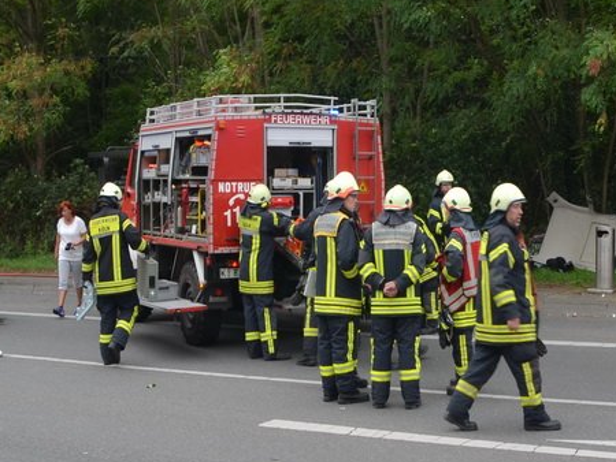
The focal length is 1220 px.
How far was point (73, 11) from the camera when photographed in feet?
95.5

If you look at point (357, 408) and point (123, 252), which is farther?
point (123, 252)

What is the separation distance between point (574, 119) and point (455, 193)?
10819mm

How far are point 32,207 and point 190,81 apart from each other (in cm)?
571

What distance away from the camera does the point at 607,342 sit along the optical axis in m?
12.5

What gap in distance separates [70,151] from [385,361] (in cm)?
2198

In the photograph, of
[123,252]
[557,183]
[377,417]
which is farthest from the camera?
[557,183]

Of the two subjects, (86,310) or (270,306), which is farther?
(86,310)

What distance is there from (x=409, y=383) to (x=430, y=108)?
12237 millimetres

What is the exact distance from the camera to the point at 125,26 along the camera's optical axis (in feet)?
94.5

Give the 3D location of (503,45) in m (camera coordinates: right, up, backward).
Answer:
(2.97, 2.83, -18.41)

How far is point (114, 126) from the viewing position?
2987cm

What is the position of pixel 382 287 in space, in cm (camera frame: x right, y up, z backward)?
(57, -43, -933)

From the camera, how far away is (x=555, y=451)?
7628mm

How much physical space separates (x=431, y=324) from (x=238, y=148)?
128 inches

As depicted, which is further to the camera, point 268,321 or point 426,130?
point 426,130

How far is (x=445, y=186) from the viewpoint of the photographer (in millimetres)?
12138

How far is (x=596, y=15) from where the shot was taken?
18.1 meters

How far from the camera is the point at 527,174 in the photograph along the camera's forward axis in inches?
825

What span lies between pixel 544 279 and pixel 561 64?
337 centimetres

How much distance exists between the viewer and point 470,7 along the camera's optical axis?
18.4 m

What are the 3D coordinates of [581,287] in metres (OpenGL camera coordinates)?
(3.92, -0.82, -17.28)

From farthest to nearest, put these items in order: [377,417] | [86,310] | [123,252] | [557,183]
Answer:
1. [557,183]
2. [86,310]
3. [123,252]
4. [377,417]
